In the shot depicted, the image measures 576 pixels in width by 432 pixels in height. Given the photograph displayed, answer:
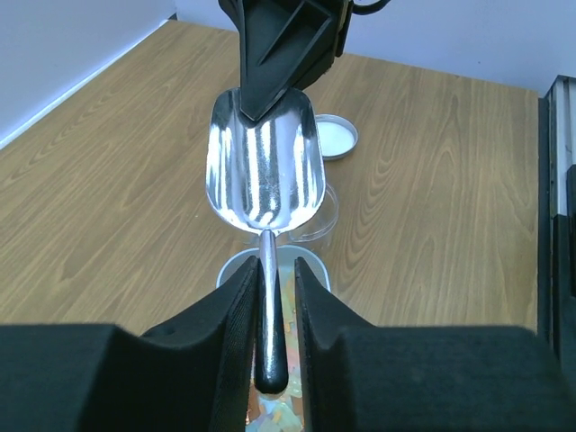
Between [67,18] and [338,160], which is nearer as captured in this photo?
[338,160]

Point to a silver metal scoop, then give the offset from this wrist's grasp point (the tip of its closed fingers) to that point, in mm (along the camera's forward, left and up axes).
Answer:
[265, 172], offset (43, 7, 45)

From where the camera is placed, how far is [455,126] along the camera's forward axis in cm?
51.4

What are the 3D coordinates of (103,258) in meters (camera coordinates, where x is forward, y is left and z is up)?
(0.389, 0.207, -0.043)

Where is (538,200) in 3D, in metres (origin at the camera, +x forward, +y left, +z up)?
(0.434, -0.309, 0.025)

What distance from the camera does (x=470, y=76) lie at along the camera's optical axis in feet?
2.023

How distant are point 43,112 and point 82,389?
663 millimetres

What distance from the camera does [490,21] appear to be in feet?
1.806

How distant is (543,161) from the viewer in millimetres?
475

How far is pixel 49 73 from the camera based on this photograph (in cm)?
55.1

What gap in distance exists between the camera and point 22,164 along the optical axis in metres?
0.480

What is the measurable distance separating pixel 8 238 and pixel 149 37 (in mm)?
477

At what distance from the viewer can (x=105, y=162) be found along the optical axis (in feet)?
1.571

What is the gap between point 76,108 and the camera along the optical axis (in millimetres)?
552

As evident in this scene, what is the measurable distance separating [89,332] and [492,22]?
2.289 feet

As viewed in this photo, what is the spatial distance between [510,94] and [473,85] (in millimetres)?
58

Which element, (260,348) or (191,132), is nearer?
(260,348)
